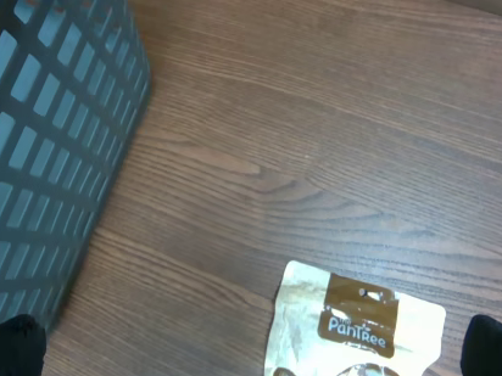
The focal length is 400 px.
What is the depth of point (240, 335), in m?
0.39
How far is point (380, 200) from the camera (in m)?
0.40
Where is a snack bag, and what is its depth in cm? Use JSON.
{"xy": [357, 332], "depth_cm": 36.3}
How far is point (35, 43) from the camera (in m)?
0.22
